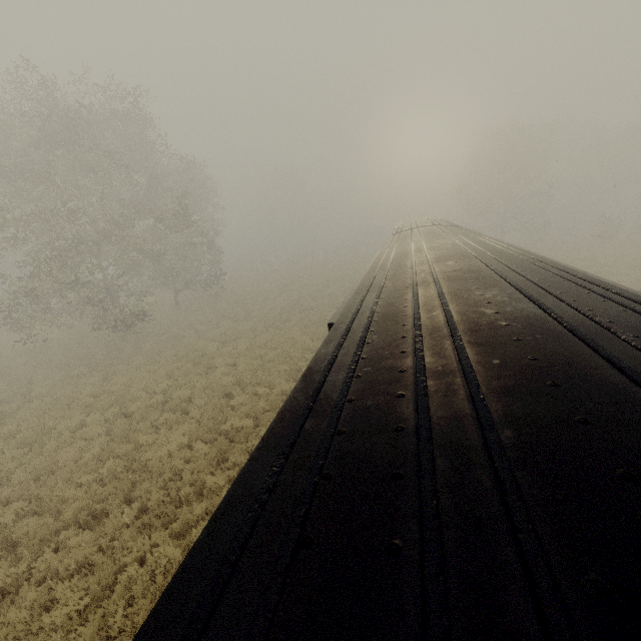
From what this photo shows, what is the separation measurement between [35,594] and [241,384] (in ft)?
28.2

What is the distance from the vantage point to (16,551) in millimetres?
7473

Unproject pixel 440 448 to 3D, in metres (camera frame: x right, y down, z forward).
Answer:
(0.57, 0.61, 1.53)

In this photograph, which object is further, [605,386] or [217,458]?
[217,458]

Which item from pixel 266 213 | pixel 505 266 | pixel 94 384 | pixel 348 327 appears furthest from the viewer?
pixel 266 213

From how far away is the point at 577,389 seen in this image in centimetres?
175

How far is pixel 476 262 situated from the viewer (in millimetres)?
5488

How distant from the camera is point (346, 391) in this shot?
228 centimetres

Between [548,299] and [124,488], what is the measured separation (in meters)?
10.3

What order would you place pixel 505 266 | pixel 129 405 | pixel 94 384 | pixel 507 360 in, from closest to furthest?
pixel 507 360
pixel 505 266
pixel 129 405
pixel 94 384

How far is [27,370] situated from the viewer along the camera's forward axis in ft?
61.5

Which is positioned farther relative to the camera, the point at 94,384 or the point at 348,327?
the point at 94,384

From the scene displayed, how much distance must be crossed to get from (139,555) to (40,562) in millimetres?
2158

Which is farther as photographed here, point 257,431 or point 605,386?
point 257,431

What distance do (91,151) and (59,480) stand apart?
17.4m

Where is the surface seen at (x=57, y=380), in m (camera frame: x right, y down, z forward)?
(-14.05, 3.18, 17.12)

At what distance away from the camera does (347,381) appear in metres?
2.42

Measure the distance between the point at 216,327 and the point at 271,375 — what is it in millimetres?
9683

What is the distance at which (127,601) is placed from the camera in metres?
6.16

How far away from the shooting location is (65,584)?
651cm

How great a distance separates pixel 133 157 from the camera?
23547 mm
